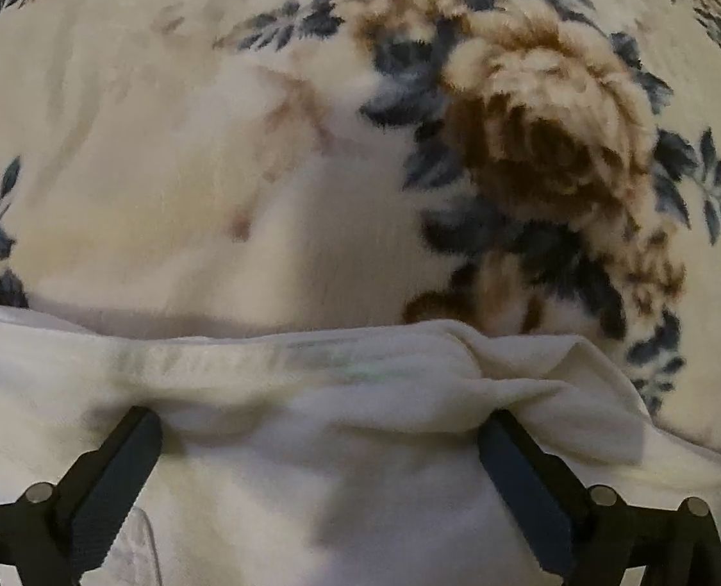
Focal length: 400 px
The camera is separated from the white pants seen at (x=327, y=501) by 103 millimetres.
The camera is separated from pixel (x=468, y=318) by 110 millimetres.
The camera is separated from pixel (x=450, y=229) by 112 millimetres.
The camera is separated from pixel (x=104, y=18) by 120 millimetres.
